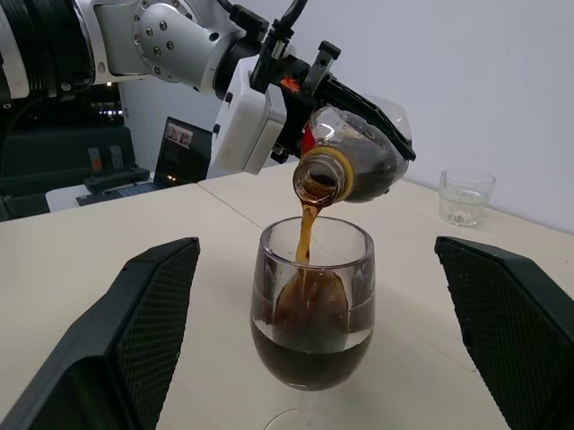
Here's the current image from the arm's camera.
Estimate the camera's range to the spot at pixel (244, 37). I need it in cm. around 23 cm
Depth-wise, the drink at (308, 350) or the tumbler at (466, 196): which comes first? the drink
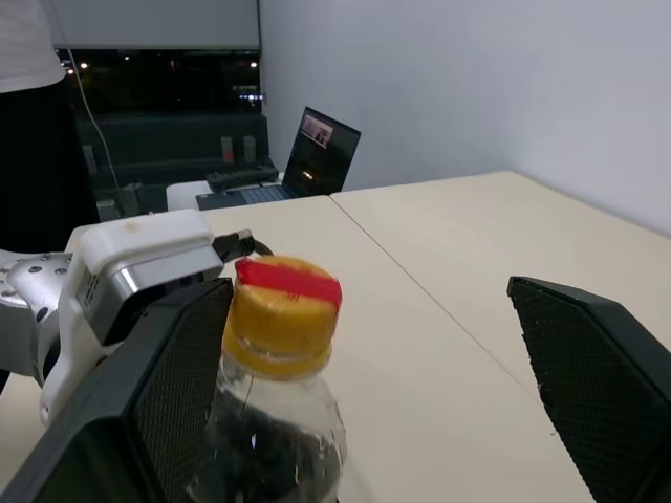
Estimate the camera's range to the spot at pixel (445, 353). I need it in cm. around 35 cm
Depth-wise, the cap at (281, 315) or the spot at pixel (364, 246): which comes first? the cap at (281, 315)
